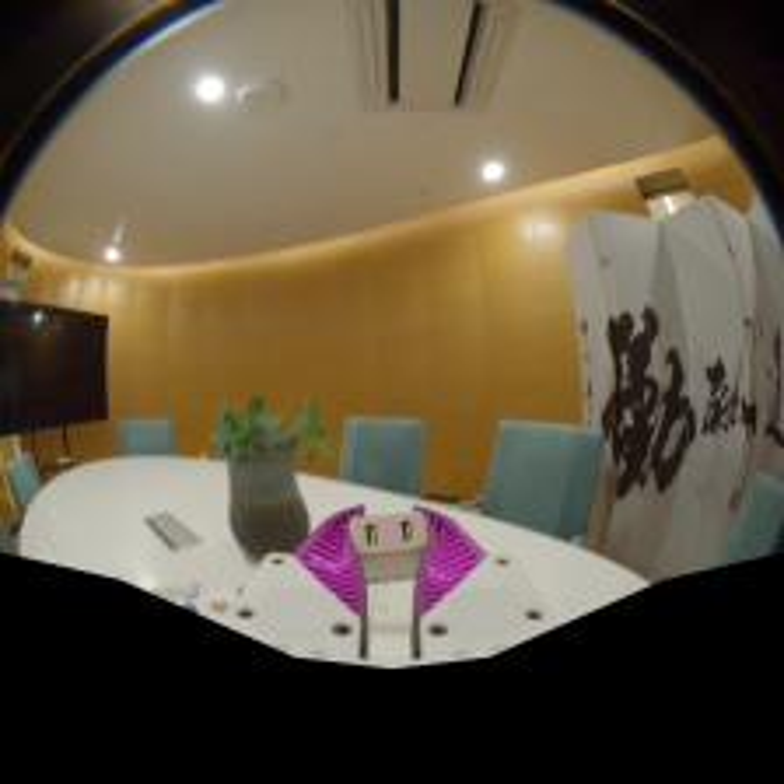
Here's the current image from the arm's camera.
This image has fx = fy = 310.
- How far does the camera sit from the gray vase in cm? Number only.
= 57.8
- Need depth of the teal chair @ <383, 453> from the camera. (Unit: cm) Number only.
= 155.7
